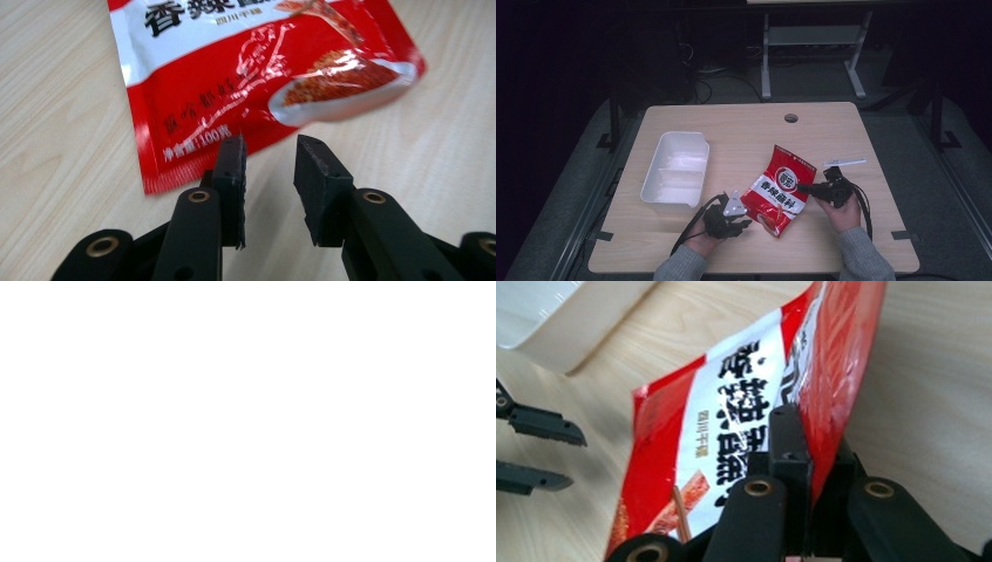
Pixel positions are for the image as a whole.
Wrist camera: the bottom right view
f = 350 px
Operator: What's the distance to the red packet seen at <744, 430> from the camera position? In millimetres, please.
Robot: 181 mm
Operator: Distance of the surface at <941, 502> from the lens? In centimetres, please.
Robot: 13.4 cm
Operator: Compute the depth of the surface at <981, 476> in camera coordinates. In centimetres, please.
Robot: 13.1 cm
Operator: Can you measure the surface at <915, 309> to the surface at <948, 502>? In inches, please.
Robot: 4.1 in
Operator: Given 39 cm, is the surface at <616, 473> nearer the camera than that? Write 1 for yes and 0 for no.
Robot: 1
